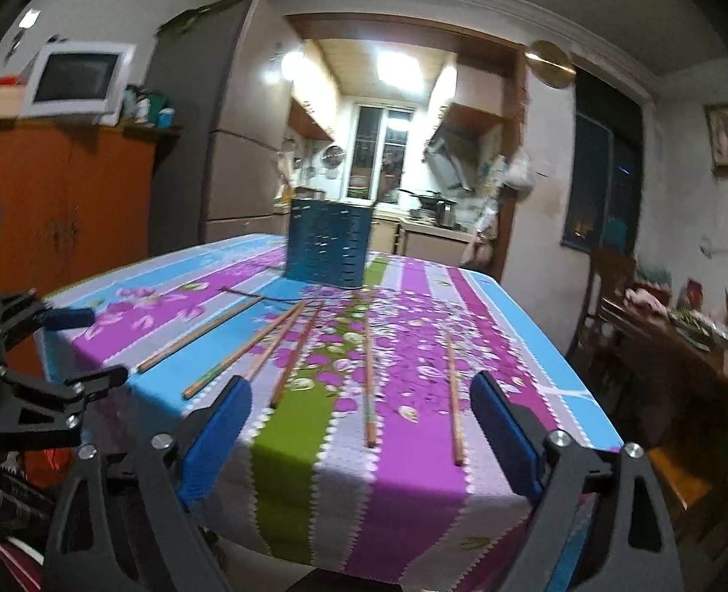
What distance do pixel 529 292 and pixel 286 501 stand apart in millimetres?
1790

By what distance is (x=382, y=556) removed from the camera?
0.565ft

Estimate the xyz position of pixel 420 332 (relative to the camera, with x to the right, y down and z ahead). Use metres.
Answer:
(0.074, 0.047, 0.381)

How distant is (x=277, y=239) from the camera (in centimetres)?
89.0

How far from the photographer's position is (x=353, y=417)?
21.2 cm

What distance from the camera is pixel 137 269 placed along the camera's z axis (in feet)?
1.467

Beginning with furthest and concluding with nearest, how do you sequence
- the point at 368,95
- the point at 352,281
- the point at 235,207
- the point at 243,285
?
the point at 368,95, the point at 235,207, the point at 352,281, the point at 243,285

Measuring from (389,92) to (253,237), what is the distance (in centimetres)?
317.1

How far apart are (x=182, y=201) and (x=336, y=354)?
1.068 m

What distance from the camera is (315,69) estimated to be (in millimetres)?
2115

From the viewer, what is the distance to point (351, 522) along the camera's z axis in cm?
16.3

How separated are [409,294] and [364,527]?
0.413 meters

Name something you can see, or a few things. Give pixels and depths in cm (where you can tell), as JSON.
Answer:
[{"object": "blue perforated utensil holder", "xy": [328, 243], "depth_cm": 49.0}, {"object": "microwave", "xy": [77, 83]}, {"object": "orange cabinet", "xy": [58, 183]}, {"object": "flowered tablecloth", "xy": [408, 494], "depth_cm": 15.2}]

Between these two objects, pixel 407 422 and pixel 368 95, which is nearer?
pixel 407 422

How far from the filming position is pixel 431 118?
2.527m

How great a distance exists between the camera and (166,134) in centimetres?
84.4

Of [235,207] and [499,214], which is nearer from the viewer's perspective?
[235,207]

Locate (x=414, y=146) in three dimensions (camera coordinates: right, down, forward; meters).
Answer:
(0.651, -1.928, 3.460)
